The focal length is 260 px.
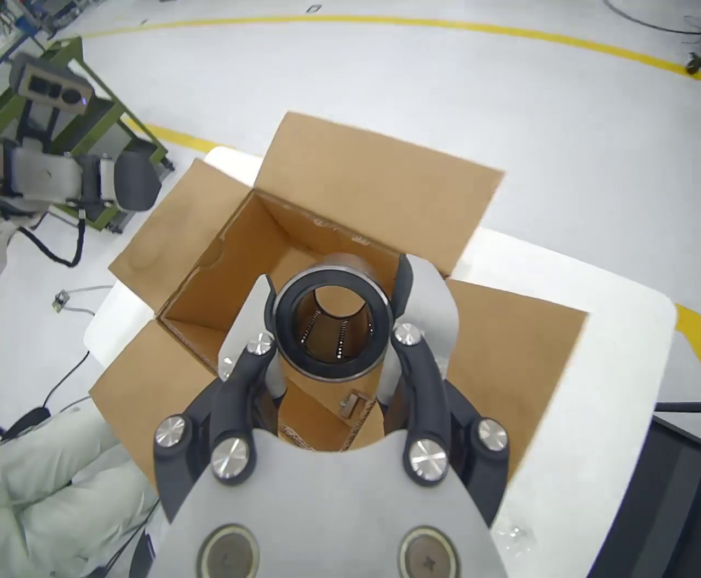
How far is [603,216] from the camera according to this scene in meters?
1.01

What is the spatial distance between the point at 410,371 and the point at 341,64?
7.019ft

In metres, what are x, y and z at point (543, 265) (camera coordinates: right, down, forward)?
(0.331, -0.020, 0.411)

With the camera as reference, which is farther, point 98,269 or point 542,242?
point 98,269

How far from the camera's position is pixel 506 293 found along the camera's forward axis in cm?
23.0

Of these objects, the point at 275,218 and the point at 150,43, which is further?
the point at 150,43

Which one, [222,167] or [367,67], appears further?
[367,67]

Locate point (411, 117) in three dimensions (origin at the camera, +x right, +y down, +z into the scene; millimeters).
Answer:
(383, -878, 1392)

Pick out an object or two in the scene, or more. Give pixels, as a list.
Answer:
- metal sleeve (332, 334)

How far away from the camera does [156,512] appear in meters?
0.64

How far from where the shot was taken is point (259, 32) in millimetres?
2004

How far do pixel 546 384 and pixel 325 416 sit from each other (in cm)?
28.6

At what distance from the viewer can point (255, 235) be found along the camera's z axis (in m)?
0.43

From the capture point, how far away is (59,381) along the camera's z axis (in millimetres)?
1225

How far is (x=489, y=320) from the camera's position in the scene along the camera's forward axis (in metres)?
0.23

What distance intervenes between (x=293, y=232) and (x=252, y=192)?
0.330 feet

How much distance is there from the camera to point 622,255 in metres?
0.94

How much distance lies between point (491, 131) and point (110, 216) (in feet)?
6.92
